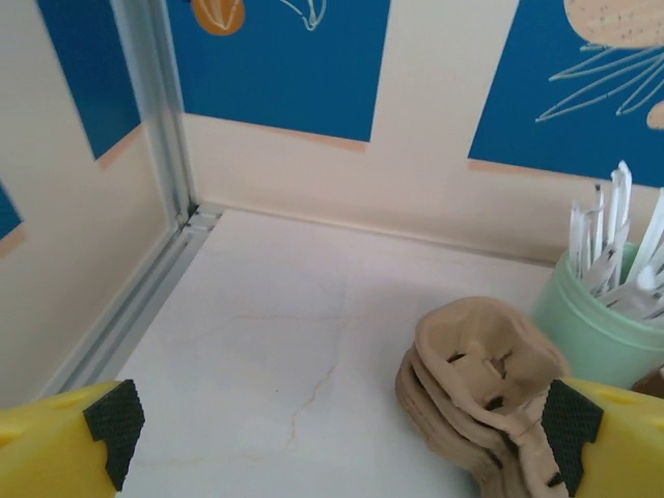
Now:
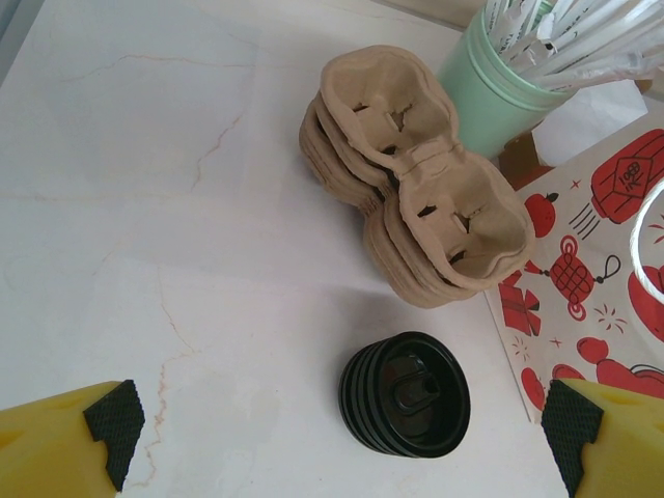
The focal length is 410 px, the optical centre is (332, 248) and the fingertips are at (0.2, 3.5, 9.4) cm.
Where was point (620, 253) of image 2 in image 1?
out of view
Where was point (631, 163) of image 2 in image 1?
out of view
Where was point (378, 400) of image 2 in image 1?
out of view
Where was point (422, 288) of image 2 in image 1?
out of view
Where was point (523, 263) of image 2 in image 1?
out of view
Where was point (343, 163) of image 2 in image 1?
[448, 422]
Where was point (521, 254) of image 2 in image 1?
out of view
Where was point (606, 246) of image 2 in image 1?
out of view
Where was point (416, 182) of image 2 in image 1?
[537, 444]
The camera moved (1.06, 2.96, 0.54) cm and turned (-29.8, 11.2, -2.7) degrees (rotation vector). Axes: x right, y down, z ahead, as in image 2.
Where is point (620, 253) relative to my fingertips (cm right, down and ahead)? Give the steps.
In image 1: out of view, so can't triangulate
Depth by eye ≈ 27.2 cm
Right of the camera ≈ 19.4 cm
Down from the camera ≈ 0.4 cm
Offset = (right, down, depth) - fingertips = (19.4, 0.4, 27.2) - (0.2, 3.5, 9.4) = (19.2, -3.1, 17.8) cm
Between the fingers? no
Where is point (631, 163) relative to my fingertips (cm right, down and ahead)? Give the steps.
In image 1: out of view, so can't triangulate
Depth by eye ≈ 25.9 cm
Right of the camera ≈ 19.2 cm
Down from the camera ≈ -5.5 cm
Offset = (right, down, depth) - fingertips = (19.2, -5.5, 25.9) - (0.2, 3.5, 9.4) = (19.0, -9.0, 16.5) cm
Between the fingers? no
